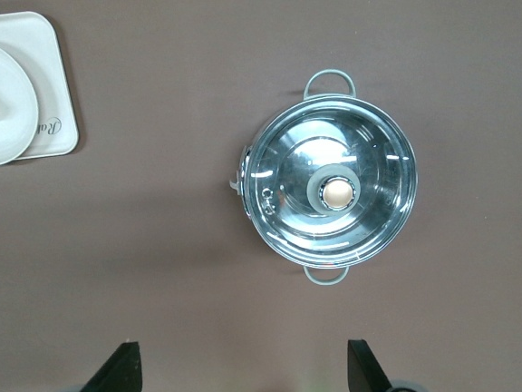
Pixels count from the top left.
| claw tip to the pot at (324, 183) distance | 30.9 centimetres |
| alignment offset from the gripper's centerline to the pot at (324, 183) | 8.6 centimetres to the right / 7.1 centimetres up |
